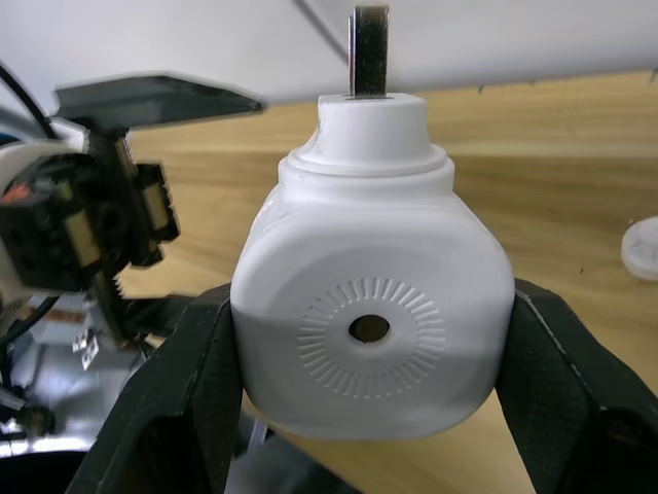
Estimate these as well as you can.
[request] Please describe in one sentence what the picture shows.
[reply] A white plastic object with a metal prong at its top is positioned between two dark gripper fingers above a wooden surface, with another robotic device visible on the left.
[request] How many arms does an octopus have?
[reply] Eight arms.
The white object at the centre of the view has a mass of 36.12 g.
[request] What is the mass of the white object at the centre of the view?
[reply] The mass of the white object is 36.12 g.
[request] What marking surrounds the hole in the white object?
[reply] A ring of short radial lines surrounds the hole.
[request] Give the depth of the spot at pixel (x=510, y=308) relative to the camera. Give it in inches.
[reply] 3.1 in
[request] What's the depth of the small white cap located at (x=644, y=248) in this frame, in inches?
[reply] 8.1 in
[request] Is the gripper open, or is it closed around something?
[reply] Closed around an object.
